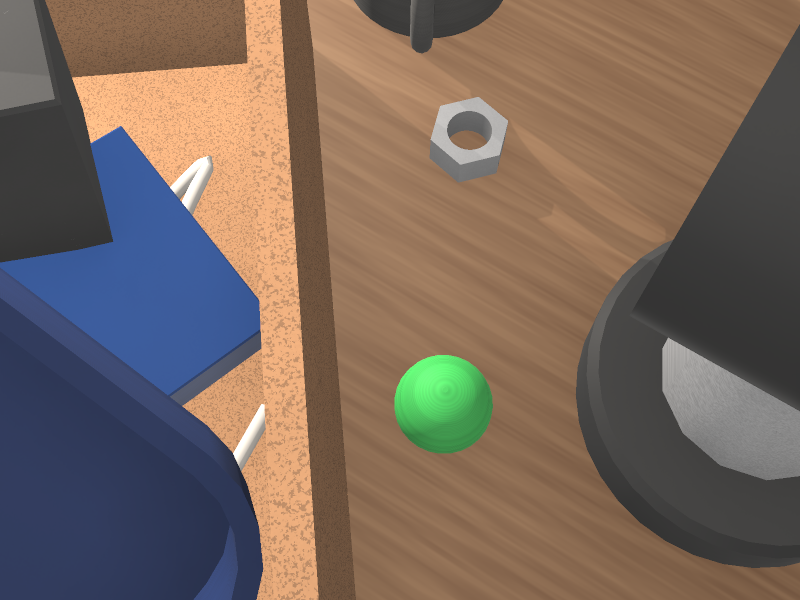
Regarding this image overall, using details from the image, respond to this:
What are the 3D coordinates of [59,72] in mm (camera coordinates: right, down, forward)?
(-111, -74, 332)

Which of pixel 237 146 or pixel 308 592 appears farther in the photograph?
pixel 237 146

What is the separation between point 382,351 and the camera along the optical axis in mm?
442

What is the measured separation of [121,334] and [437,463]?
0.454 feet

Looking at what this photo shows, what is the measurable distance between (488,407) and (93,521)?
0.159 metres

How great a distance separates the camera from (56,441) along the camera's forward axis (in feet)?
1.016

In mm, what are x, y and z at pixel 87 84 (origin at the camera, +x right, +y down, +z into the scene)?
(-150, -104, 490)

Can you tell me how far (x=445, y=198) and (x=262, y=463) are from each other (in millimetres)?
147

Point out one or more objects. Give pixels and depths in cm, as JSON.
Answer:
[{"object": "nut", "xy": [473, 121], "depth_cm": 47.5}]

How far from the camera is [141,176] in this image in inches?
15.87

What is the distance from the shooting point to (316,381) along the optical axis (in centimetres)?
25.3

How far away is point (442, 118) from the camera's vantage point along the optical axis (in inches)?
18.35

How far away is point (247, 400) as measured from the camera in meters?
0.430

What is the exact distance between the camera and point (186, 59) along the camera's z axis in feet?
1.597

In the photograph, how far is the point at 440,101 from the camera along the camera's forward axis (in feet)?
1.606

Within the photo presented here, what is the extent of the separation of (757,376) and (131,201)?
242 millimetres

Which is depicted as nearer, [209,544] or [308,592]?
[308,592]

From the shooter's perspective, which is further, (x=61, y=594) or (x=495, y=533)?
(x=495, y=533)
